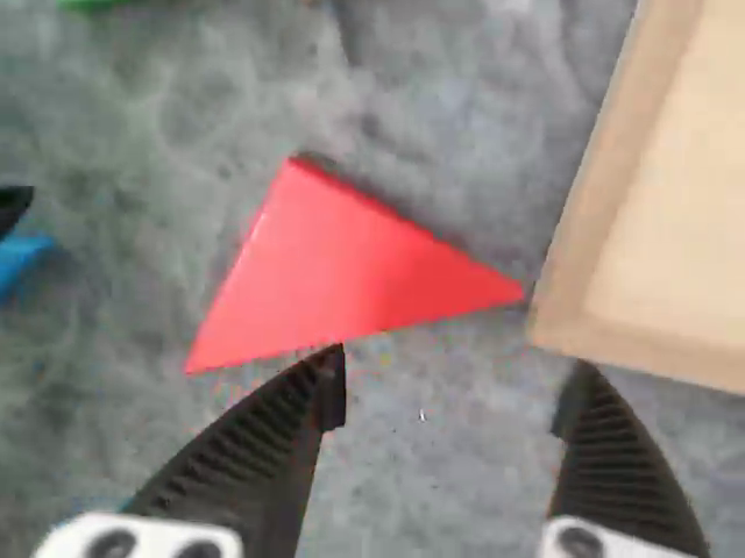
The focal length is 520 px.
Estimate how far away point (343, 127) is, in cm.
12.9
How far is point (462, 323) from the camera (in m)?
0.15
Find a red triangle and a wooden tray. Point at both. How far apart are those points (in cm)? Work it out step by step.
Red triangle: pixel (332, 267), depth ≈ 13.1 cm
Wooden tray: pixel (643, 284), depth ≈ 13.8 cm
Gap in the image plane ≈ 8.1 cm
Depth gap = 13.8 - 13.1 = 0.7 cm
Distance = sqrt(gap in the image plane^2 + depth gap^2) = sqrt(8.1^2 + 0.7^2) = 8.1 cm
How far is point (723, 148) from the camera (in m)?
0.13
